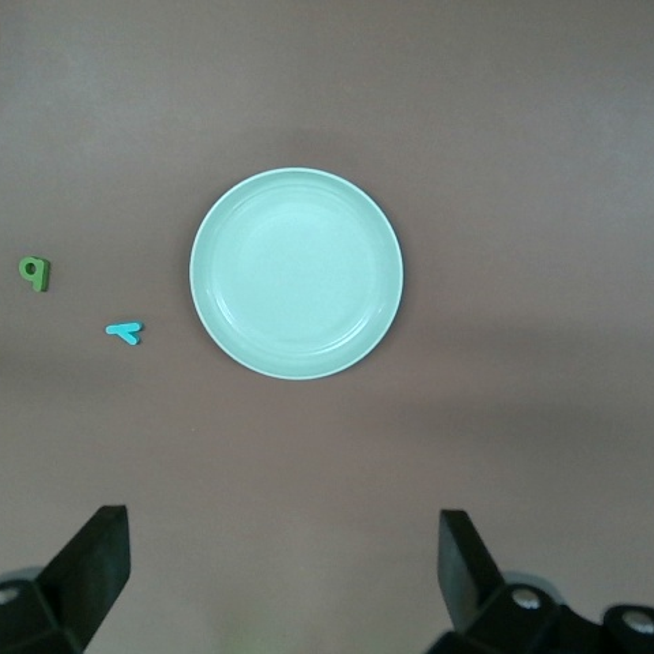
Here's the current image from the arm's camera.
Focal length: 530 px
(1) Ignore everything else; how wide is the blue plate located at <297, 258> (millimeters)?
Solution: 198
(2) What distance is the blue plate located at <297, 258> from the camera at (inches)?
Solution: 20.0
